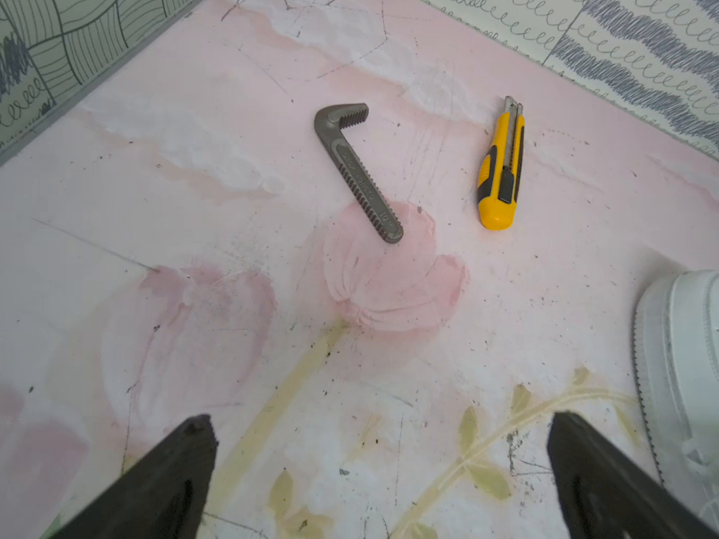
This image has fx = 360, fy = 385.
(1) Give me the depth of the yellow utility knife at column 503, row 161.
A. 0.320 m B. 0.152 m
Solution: A.
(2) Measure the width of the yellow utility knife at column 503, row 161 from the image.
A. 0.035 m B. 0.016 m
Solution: A.
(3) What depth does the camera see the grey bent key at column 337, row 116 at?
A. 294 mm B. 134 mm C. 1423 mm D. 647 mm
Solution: A.
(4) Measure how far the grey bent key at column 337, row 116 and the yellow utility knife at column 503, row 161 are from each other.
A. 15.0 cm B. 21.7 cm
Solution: A.
